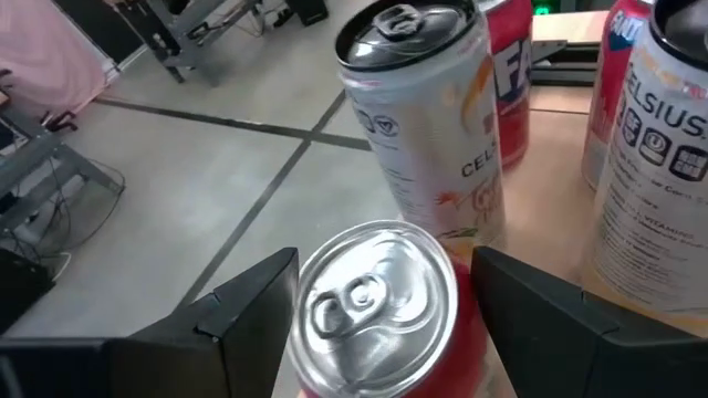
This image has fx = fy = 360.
For the red can at (376, 304) and the tall white can at (426, 122), whose distance to the camera is larger?
A: the red can
B: the tall white can
-> B
What's the depth to the spot at (183, 211)?
A: 50 inches
B: 29 inches
C: 142 inches
D: 84 inches
-> D
Distance of the spot at (528, 112) from the lens?
A: 5 inches
B: 7 inches
C: 9 inches
-> C
From the camera, how far is the spot at (419, 124)?
A: 5 inches
B: 3 inches
C: 1 inch
D: 2 inches
-> A
Which one is more distant from the lens: the spot at (294, 84) or the spot at (24, 45)?
A: the spot at (24, 45)
B: the spot at (294, 84)
-> A
Quick one: depth of the spot at (243, 357)?
A: 3 inches
B: 1 inch
-> A
How far off is the spot at (335, 191) from whoever took this picture?
A: 37 inches
B: 70 inches
-> B
